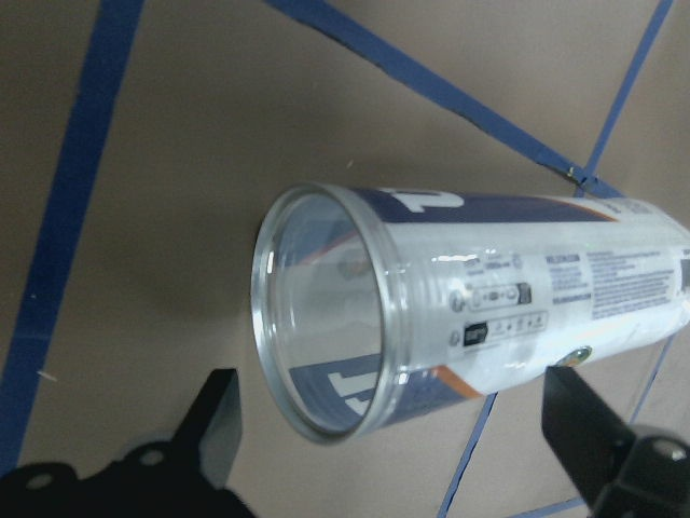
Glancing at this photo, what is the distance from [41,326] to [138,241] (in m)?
0.036

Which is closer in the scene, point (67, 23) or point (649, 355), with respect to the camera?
point (67, 23)

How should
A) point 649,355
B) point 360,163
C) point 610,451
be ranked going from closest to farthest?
point 610,451 → point 360,163 → point 649,355

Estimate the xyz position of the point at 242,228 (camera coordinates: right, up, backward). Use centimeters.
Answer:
(-3.8, 1.0, -17.2)

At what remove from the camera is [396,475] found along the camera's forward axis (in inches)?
10.70

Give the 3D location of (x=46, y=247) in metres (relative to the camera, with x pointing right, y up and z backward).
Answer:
(-0.085, 0.003, -0.140)

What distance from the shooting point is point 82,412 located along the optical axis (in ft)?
0.528

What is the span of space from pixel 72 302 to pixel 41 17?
3.02 inches

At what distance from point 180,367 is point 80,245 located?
2.18 inches

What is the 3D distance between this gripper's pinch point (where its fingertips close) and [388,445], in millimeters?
116

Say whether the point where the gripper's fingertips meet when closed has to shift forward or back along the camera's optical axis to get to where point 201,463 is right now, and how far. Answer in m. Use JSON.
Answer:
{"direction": "back", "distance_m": 0.050}

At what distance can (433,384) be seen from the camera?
0.149 meters

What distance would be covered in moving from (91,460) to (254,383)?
2.36 inches

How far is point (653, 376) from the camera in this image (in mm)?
454

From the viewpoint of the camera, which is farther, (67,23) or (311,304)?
(311,304)

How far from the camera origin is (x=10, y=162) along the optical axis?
0.128 m

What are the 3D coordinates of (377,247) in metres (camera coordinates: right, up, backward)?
(0.006, 0.003, -0.136)

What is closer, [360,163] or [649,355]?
[360,163]

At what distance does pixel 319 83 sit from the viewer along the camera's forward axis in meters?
0.171

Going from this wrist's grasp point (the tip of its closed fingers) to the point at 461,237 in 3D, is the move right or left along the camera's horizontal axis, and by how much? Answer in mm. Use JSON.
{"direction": "right", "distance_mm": 22}

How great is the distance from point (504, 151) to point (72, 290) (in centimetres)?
18.6

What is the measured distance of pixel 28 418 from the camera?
15.2cm

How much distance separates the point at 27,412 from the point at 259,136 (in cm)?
11.0

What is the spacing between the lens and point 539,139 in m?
0.249

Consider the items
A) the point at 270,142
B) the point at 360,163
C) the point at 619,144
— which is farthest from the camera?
the point at 619,144

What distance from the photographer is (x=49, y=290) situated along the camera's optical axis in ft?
0.471

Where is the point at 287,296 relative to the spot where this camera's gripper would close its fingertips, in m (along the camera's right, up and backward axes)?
(-0.036, 0.024, -0.025)
